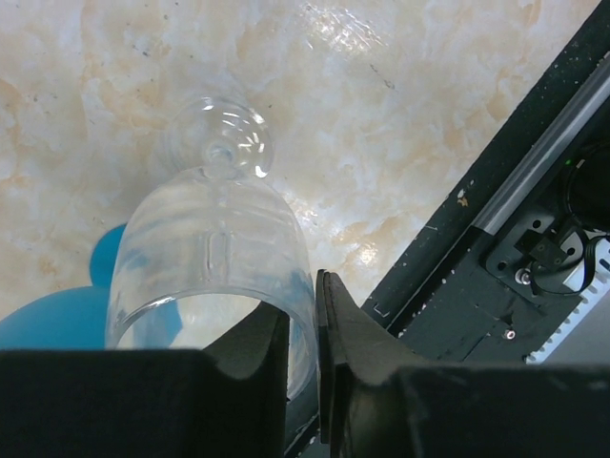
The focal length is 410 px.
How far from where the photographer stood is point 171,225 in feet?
0.396

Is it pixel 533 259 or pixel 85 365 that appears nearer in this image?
pixel 85 365

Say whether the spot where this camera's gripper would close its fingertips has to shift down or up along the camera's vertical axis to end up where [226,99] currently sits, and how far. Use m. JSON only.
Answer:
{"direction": "up", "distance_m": 0.102}

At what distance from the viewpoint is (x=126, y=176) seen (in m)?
0.272

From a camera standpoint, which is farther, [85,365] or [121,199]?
[121,199]

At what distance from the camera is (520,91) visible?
0.934 ft

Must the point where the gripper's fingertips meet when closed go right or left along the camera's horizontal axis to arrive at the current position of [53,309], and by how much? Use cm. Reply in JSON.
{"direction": "left", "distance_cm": 9.6}

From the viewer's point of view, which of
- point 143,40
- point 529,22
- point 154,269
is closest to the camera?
point 154,269

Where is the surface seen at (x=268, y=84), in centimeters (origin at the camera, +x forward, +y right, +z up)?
(26.5, -2.4, 9.3)

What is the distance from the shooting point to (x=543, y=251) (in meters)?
0.306

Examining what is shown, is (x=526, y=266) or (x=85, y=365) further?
(x=526, y=266)

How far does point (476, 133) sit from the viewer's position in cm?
29.1

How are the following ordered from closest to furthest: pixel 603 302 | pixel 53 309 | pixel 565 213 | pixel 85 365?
pixel 85 365 < pixel 53 309 < pixel 565 213 < pixel 603 302

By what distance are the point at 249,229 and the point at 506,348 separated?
0.304 meters

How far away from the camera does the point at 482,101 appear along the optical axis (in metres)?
0.284

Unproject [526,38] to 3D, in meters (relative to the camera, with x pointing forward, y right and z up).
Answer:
(0.275, 0.150, 0.129)

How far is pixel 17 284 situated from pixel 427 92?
0.312 meters

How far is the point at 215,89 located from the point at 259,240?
0.175 m

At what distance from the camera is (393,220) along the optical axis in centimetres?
30.4

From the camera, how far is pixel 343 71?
26.8 centimetres

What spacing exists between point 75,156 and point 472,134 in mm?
268

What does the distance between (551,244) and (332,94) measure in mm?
197

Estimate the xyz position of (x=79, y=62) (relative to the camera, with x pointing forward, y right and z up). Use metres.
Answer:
(0.248, -0.137, 0.101)

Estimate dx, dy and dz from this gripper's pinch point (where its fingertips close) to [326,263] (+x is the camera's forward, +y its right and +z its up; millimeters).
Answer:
(159, 15, -7)

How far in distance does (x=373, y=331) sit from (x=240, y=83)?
21.4cm

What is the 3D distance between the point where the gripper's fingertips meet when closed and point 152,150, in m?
0.172

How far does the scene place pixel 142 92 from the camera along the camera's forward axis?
0.258 metres
